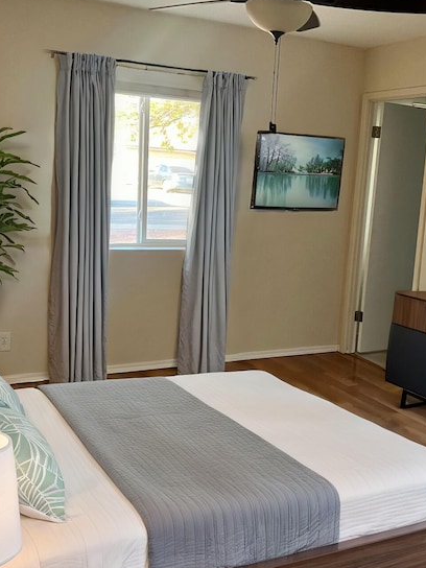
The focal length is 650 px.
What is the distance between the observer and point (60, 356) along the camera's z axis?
4640 mm

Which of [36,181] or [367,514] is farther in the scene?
[36,181]

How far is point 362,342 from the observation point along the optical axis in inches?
232

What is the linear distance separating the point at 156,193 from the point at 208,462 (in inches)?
116

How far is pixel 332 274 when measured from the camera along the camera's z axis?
18.9 feet

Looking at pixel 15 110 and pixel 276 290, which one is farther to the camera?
pixel 276 290

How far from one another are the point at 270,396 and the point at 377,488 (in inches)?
38.6

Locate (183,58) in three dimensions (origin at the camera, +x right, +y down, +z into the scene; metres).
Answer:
(-0.22, -1.66, 4.80)

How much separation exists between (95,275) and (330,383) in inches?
77.1

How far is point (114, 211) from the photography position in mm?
4854

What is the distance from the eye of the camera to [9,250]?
449 centimetres

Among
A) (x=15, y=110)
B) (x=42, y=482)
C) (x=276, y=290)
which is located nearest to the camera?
(x=42, y=482)

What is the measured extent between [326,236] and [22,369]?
108 inches

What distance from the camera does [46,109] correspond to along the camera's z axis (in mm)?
4456

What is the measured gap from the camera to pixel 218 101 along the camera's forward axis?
4864mm

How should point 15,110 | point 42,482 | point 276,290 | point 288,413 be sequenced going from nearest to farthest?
point 42,482 → point 288,413 → point 15,110 → point 276,290

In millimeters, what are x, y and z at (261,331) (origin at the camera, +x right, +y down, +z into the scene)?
(417, 407, 5518)

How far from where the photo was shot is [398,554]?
231cm

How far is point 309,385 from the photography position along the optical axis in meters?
4.89

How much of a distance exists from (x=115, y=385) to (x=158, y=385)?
21 cm

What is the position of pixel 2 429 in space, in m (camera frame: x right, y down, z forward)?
(-0.65, 0.45, 2.04)

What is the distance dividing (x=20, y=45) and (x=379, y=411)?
3.43 meters
